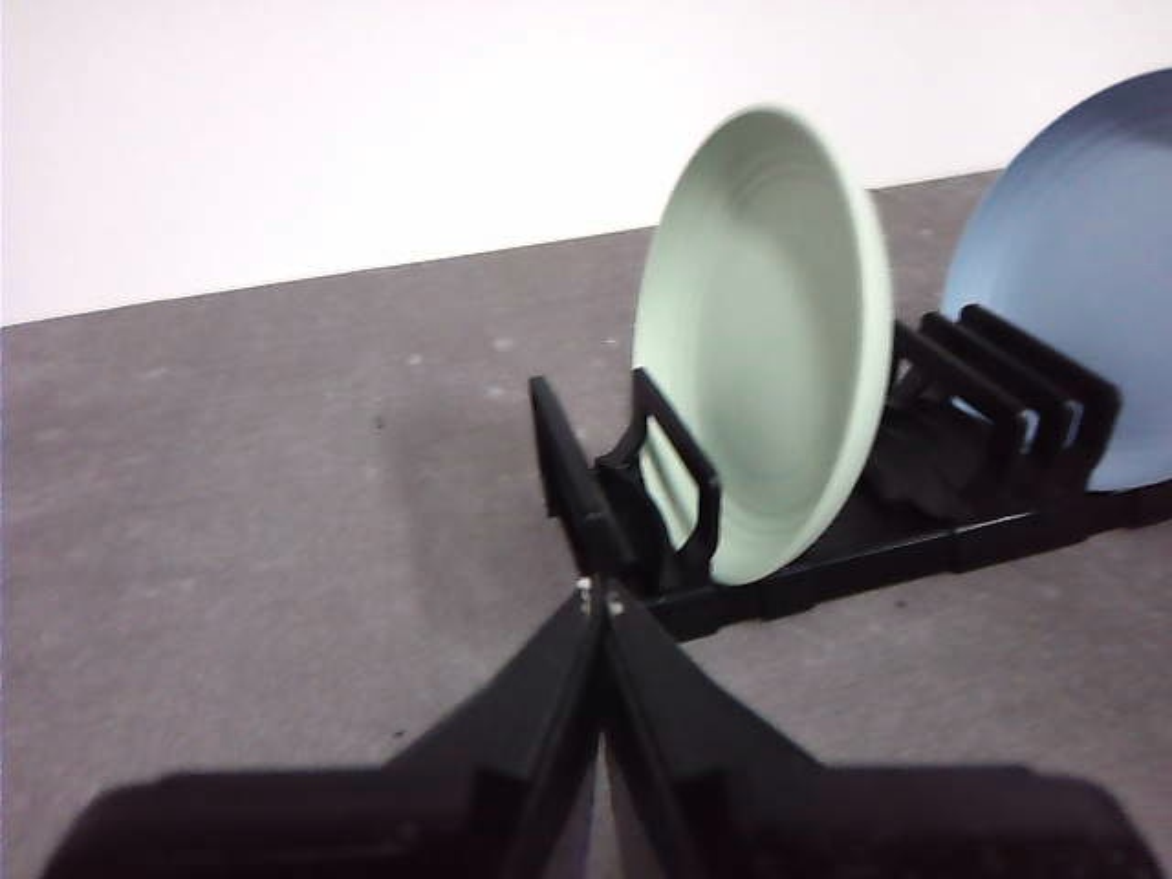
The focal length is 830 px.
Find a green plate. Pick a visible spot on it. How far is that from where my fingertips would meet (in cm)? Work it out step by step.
Where the fingertips would meet: at (606, 640), depth ~ 12.3 cm
Green plate: at (762, 325), depth ~ 37.3 cm
Forward = object depth - fingertip depth = 37.3 - 12.3 = 25.0 cm
Right of the fingertips ~ 7.2 cm
Down from the fingertips ~ -8.2 cm
Distance = sqrt(forward**2 + right**2 + down**2) = sqrt(25.0**2 + 7.2**2 + (-8.2)**2) = 27.3 cm
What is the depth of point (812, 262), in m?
0.33
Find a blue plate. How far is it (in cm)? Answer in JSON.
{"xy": [1064, 251], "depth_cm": 44.8}
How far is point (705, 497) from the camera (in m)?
0.34
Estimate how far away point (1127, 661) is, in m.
0.34
